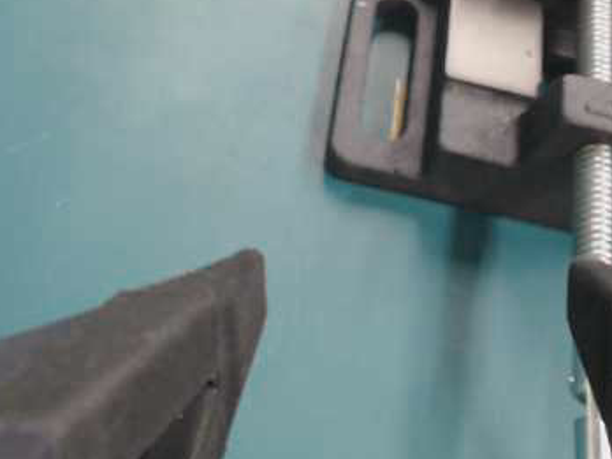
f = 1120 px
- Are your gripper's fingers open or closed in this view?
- My gripper's fingers are open, with a wide gap between them.
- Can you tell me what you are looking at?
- I see a black vise-like device with a threaded metal rod on a blue-green surface, with dark gripper fingers at the lower left and right edges.
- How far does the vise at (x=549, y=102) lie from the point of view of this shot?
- 354 mm
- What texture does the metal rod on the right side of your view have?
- Ridged, like a screw thread
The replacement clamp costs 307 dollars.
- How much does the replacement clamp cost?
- The replacement clamp costs 307 dollars.
